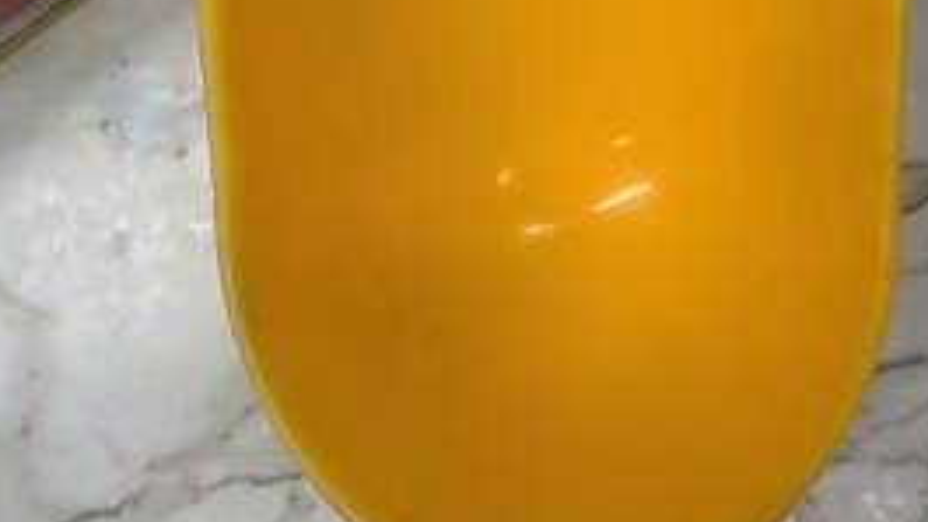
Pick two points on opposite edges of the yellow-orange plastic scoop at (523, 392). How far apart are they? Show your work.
Real span ≈ 5.1 cm
Endpoints: (264, 392), (859, 392)
Span in pixels = 859 - 264 = 595 px
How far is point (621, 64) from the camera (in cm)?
11.0
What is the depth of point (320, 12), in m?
0.108
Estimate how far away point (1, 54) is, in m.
0.175
